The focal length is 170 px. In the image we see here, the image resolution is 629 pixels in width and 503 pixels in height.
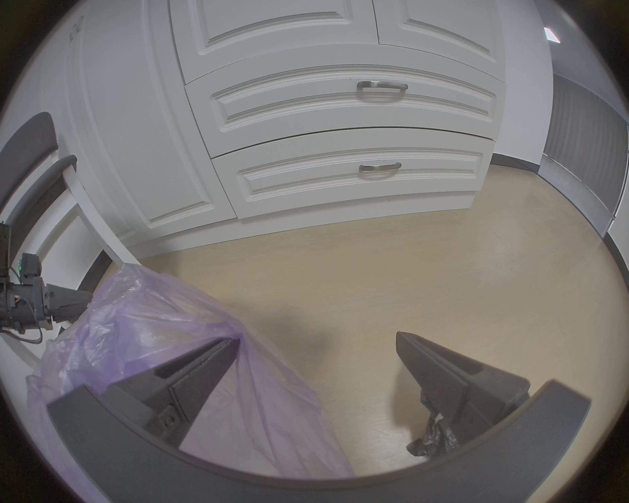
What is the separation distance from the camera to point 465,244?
377 millimetres

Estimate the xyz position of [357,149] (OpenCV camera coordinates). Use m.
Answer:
(0.099, -0.233, 0.343)

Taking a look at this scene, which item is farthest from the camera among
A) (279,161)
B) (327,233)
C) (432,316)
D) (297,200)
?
(327,233)

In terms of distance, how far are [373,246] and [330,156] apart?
24.6cm

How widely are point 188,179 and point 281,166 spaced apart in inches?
9.86

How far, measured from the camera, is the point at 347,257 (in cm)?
41.5

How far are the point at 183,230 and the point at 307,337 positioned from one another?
1.688ft

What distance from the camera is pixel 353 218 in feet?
1.64

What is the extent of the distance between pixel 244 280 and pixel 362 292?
284mm

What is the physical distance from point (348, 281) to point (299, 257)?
14.3 centimetres

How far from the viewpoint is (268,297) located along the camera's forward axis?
367 mm

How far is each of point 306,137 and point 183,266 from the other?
1.757 feet

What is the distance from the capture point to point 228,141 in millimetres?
308

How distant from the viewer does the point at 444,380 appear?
0.05m

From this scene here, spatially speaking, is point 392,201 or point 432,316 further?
point 392,201

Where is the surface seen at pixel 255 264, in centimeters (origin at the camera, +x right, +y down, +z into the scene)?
(-15.7, 3.3, 44.2)

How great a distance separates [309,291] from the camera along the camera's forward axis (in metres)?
0.36

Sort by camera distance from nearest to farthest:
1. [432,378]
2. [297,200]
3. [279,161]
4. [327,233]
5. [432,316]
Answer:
[432,378], [432,316], [279,161], [297,200], [327,233]

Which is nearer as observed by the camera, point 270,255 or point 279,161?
point 279,161

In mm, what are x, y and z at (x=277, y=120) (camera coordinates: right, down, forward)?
(-73, -269, 289)

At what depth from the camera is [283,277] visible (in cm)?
40.1

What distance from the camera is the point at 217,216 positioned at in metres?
0.45

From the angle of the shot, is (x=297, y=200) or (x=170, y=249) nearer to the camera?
(x=297, y=200)
